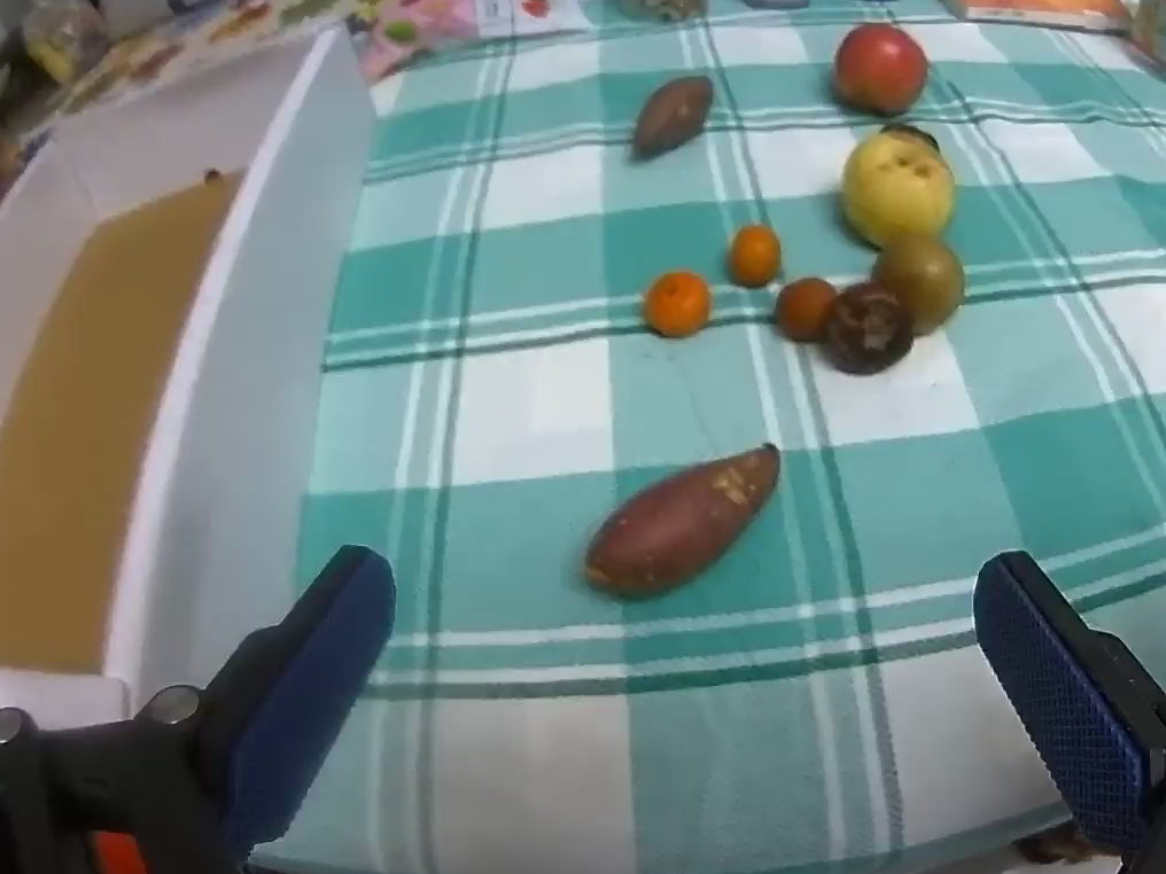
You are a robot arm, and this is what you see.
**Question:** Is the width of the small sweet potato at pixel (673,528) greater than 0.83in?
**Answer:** yes

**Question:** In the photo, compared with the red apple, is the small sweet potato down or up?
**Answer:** down

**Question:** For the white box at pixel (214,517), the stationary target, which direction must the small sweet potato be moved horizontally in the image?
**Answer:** left

